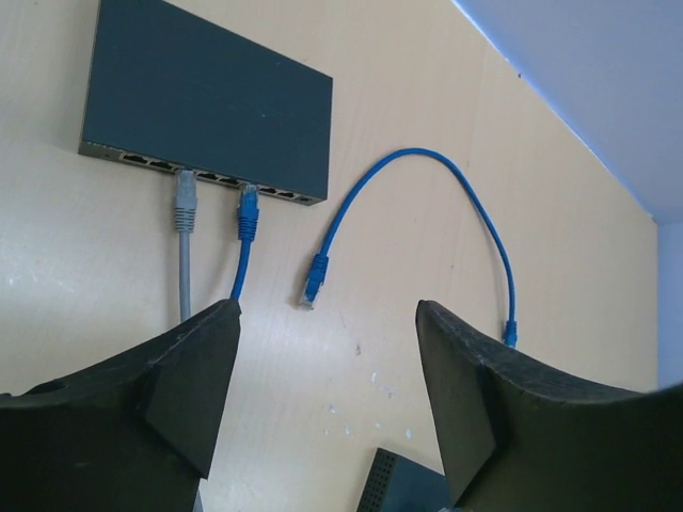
Check which of point 318,220 and point 615,35 is farther from the camera.
Point 615,35
Point 366,157 — depth in centimetres?
36.9 cm
How far is point 69,102 from me, looking through this camera in centimetres?
23.5 cm
What's the distance from my viewpoint to point 221,446 in centimetres?
26.8 cm
Out of point 485,141 and point 178,125, which one is the farther away?
Point 485,141
